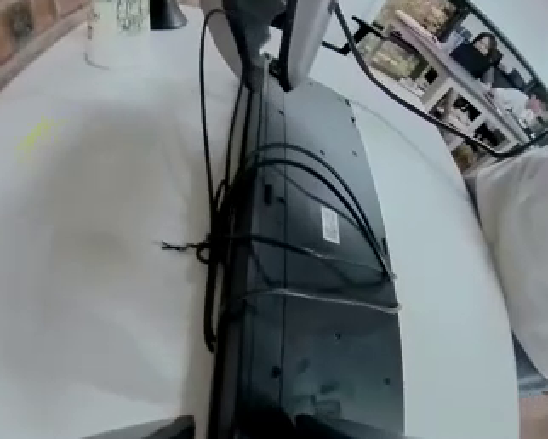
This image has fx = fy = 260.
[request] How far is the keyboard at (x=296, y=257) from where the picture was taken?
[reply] approximately 5.2 inches
